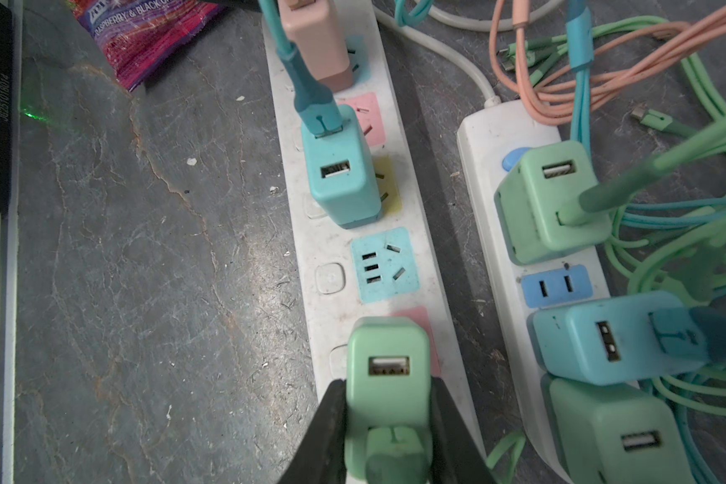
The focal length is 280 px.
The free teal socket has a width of 0.033 m.
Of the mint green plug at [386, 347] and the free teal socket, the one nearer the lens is the mint green plug.
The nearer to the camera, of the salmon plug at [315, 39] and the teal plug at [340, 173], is the teal plug.
